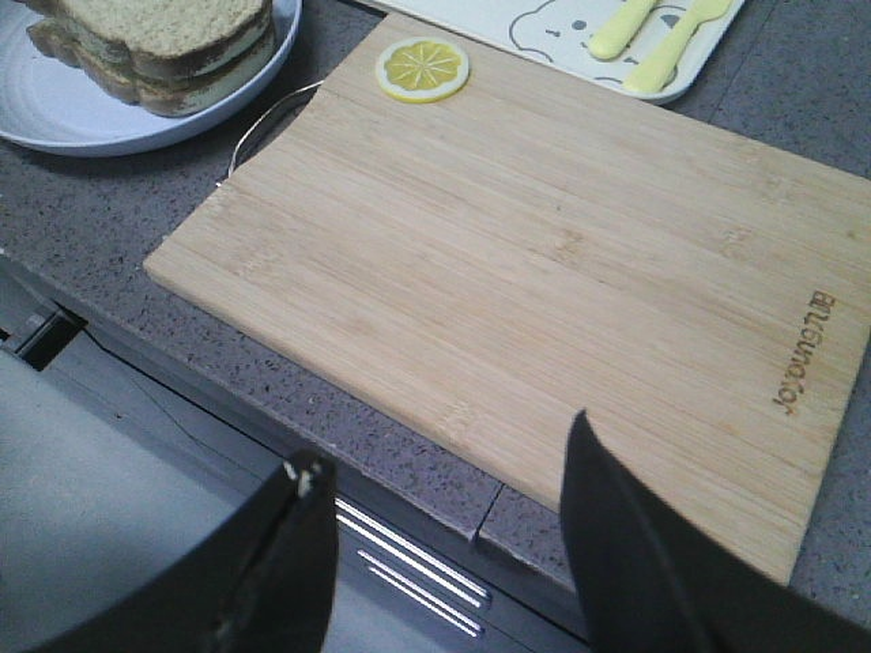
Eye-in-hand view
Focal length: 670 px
Query: Is the gripper's left side, from the camera's view, the side facing the sandwich near x=173, y=57?
Result: Yes.
Query: Suppose the image is cut down the middle and the two halves trade places. Would the part of the plate near x=56, y=112 then sit in the left-hand half?
Result: No.
Query: Compared with the right side of the image, does the left side show more or less of the sandwich near x=173, y=57?
Result: More.
